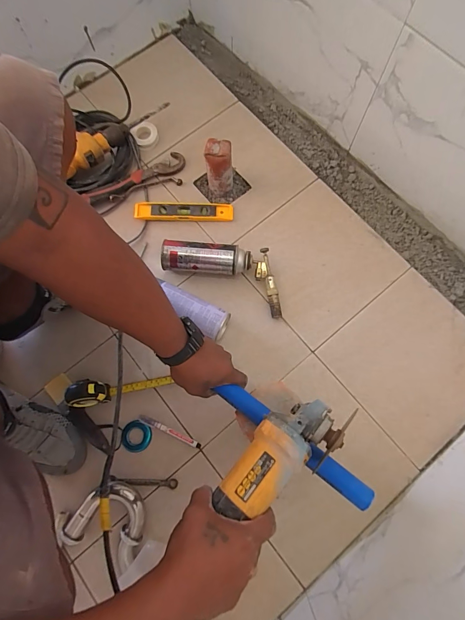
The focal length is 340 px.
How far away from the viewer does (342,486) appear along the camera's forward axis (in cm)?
46.5

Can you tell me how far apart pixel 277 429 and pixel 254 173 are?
63.1 cm

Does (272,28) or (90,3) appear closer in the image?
(272,28)

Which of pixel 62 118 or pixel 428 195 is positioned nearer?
pixel 62 118

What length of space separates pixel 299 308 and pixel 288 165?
0.371 meters

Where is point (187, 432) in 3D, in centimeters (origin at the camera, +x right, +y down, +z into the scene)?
(-9.1, 24.4, 67.1)

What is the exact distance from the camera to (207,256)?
2.336 feet

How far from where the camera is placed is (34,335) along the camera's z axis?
72.2 centimetres

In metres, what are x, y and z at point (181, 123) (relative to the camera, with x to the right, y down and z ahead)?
(-0.135, -0.493, 0.888)

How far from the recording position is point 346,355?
704 mm

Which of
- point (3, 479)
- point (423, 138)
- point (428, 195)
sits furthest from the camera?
point (428, 195)

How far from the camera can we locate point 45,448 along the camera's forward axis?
62.8cm

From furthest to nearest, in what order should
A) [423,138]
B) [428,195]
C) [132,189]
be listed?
[132,189]
[428,195]
[423,138]

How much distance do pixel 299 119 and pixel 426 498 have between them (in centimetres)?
88.1

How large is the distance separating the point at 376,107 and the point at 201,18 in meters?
0.591

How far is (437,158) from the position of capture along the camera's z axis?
0.646 meters

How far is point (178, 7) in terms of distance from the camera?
2.969ft

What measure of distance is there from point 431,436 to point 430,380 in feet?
0.354

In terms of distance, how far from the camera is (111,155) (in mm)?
806

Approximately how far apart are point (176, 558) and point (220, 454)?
0.336 m

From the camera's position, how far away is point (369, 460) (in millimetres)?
656

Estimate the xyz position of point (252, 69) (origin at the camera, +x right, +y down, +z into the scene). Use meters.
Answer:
(0.052, -0.634, 0.885)

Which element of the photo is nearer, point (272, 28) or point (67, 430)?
point (67, 430)
